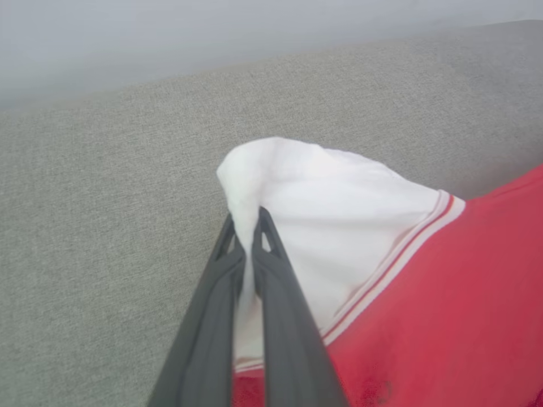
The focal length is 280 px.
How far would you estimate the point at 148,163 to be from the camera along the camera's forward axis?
246mm

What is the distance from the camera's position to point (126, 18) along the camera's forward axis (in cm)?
37.0

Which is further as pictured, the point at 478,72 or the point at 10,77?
the point at 10,77

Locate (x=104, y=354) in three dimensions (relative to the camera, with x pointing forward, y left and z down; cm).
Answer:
(18.3, 11.2, 10.1)

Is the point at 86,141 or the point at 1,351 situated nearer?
the point at 1,351

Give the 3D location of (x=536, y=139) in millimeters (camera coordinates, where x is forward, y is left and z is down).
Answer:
(304, -293, -71)

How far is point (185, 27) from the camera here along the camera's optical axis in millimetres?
410

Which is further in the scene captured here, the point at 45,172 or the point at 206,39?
the point at 206,39

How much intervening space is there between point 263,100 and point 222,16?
228 mm

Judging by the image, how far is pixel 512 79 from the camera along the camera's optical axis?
346 mm

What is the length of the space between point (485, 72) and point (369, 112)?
18.7 cm

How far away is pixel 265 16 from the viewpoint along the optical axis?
17.29 inches

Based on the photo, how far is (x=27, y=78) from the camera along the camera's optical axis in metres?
0.394

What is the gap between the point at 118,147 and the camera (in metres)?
0.252

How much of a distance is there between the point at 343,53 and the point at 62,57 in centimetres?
40.0

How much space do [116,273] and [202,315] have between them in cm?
17.3

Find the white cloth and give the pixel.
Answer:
[320,225]

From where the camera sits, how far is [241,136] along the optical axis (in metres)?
0.266
